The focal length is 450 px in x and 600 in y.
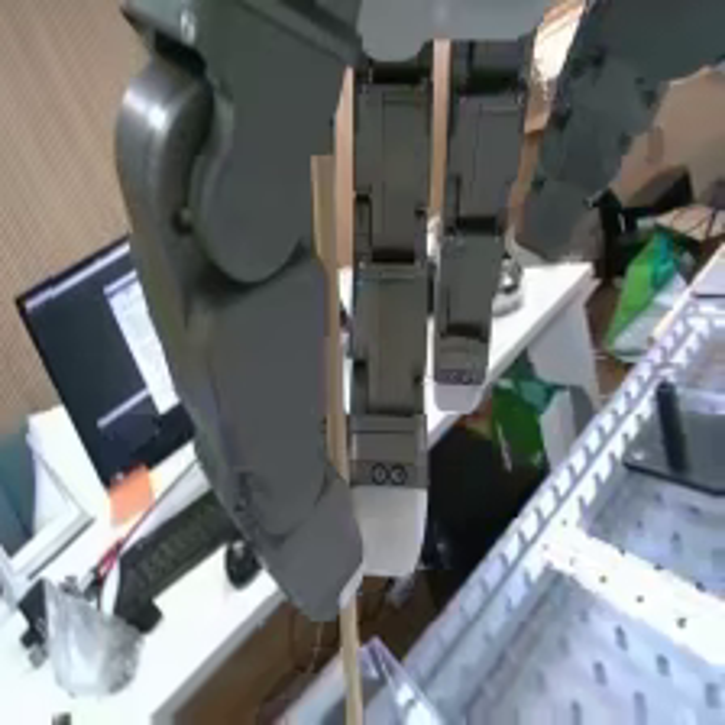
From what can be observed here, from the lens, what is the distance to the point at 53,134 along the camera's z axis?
7.001 feet

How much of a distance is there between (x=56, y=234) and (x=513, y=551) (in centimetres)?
250.7

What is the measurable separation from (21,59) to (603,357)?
9.464 ft

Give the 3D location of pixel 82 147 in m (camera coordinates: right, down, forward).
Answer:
(-1.420, -0.802, 2.193)

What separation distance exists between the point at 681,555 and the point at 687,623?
0.146ft

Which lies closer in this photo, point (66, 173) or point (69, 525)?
point (69, 525)

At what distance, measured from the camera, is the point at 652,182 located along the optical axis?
245.5cm

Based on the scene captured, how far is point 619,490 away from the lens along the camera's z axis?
375 mm

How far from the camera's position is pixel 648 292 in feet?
6.04

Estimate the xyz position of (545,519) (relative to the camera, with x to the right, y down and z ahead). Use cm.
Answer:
(15.6, 10.5, 38.7)

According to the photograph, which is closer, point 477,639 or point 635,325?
point 477,639

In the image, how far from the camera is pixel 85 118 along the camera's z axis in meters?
2.19

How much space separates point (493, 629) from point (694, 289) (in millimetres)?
455

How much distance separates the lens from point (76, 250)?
2.21 meters

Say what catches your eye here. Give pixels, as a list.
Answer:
- chopstick (351, 655)

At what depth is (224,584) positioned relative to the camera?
630 mm

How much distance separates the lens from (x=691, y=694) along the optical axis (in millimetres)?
249

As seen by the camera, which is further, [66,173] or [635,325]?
[66,173]
